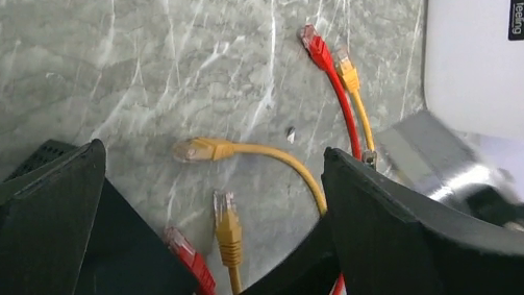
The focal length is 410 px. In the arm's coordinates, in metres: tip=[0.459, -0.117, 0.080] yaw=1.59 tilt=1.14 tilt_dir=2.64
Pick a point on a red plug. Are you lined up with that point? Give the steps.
Red plug: at (180, 246)
Spot straight below the gripper: (116, 144)
Error right in the picture ~ 0.033 m
Error up in the picture ~ -0.054 m
Picture right, in the arm's axes = (cos(yaw), sin(yaw)) = (cos(1.59), sin(1.59)) = (-0.019, 1.000)
Picture up, in the arm's axes = (-sin(yaw), cos(yaw)) = (-1.000, -0.019)
Move = error right * picture right + error up * picture up = 0.033 * (-0.019, 1.000) + (-0.054) * (-1.000, -0.019) = (0.053, 0.034) m
Goal = tip + move = (0.459, -0.117) + (0.053, 0.034) = (0.512, -0.083) m
Length of the move = sqrt(0.053**2 + 0.034**2) = 0.063 m
Lined up (within 0.02 m)? 0.063 >= 0.02, so no
